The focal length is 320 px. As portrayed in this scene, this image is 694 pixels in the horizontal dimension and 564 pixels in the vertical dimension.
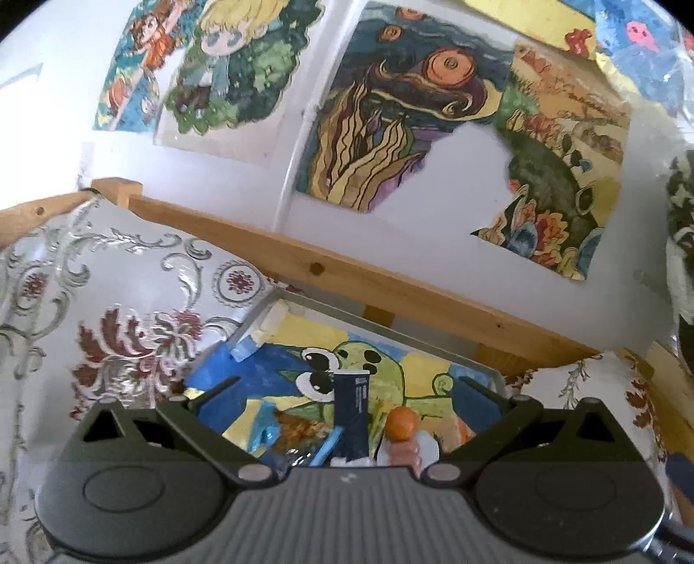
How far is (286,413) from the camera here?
0.319 meters

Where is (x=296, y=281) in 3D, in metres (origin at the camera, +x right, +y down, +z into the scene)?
(-0.079, -0.028, 0.469)

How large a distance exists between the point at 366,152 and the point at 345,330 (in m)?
0.271

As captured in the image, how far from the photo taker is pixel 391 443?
30.9cm

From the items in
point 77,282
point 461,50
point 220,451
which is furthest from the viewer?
point 461,50

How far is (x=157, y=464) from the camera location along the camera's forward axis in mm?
55

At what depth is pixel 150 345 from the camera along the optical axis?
293 millimetres

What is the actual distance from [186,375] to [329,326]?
0.723ft

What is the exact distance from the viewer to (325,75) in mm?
416

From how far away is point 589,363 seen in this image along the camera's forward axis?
36.7 centimetres

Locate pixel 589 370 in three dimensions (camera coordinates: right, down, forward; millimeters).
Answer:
(340, 99, 356)

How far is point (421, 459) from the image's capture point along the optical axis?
11.23 inches

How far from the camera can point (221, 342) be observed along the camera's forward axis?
1.115ft

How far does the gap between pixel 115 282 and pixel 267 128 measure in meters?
0.333

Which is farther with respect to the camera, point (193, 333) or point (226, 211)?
point (226, 211)

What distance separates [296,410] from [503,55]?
601 millimetres

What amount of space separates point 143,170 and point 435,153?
1.795ft

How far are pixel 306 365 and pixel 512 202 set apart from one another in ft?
1.305

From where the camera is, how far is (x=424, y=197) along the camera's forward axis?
468mm

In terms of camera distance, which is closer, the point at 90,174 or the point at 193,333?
the point at 193,333

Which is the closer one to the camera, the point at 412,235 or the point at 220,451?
the point at 220,451

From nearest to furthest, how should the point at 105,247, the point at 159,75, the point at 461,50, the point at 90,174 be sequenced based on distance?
1. the point at 105,247
2. the point at 461,50
3. the point at 159,75
4. the point at 90,174

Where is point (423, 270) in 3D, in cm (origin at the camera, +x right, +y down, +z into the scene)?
(11.8, -5.0, 50.7)
